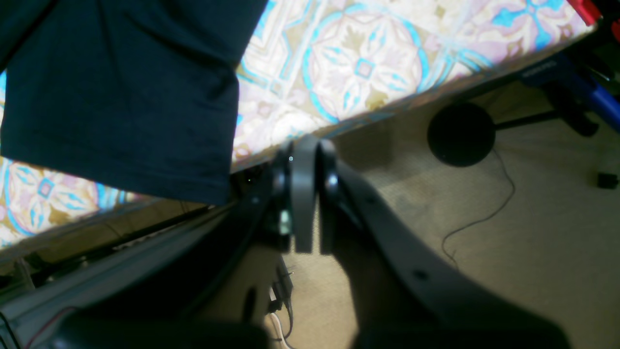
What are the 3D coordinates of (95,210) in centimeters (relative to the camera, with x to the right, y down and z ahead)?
(-15.5, 2.6, 19.1)

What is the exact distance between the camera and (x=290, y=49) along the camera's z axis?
188 mm

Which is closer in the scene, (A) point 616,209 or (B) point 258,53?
(B) point 258,53

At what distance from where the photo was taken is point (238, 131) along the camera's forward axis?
190 mm

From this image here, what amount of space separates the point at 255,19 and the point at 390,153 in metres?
0.806

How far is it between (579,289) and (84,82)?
1401mm

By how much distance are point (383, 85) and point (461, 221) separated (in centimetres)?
89.1

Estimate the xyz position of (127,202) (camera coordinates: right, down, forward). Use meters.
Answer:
(-0.134, 0.020, 0.194)

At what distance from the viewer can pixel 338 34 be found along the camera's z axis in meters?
0.187

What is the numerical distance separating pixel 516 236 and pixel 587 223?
0.254 meters

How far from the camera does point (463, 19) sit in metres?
0.185

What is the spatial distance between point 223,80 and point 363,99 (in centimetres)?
10.0

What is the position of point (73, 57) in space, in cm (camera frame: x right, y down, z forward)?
(-17.0, -8.4, 18.9)

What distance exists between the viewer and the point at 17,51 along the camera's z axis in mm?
191

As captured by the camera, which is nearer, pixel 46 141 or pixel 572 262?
pixel 46 141

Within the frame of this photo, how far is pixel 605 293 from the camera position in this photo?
0.913 meters

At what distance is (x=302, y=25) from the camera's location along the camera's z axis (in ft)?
0.614

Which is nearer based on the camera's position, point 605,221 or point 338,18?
point 338,18

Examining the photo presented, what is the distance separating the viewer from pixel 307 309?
93.9cm

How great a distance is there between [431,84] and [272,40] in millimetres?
117

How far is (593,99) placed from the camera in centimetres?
23.6
